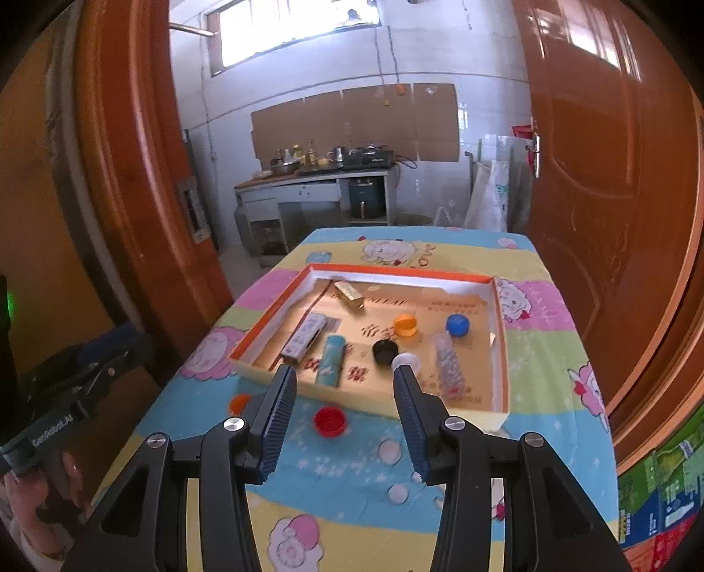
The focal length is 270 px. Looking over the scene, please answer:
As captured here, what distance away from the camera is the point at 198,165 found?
2.40 metres

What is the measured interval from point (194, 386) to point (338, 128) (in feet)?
7.27

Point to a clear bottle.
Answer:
(449, 363)

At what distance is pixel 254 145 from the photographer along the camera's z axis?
7.055 ft

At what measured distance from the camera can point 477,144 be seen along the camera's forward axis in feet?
5.48

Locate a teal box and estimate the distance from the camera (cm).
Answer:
(331, 359), 29.7 cm

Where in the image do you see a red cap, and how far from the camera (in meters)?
[329,421], 0.239 meters

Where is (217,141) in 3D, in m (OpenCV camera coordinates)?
(-1.326, -1.639, 2.193)

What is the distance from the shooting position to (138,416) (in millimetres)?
267

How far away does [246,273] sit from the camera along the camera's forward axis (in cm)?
223.4

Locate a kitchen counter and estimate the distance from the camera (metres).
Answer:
(316,176), 1.670 metres

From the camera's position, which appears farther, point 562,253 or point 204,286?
point 562,253

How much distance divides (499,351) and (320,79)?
2.36 metres

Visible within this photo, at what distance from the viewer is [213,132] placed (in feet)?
7.02

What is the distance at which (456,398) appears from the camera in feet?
0.80

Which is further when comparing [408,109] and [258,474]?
[408,109]

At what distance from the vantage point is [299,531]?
0.515 feet

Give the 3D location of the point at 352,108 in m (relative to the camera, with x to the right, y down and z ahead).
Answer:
(0.039, -1.533, 1.771)

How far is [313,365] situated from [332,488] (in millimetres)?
147

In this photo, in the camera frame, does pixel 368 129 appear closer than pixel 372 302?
No

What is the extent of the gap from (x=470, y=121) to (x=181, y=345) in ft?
7.32
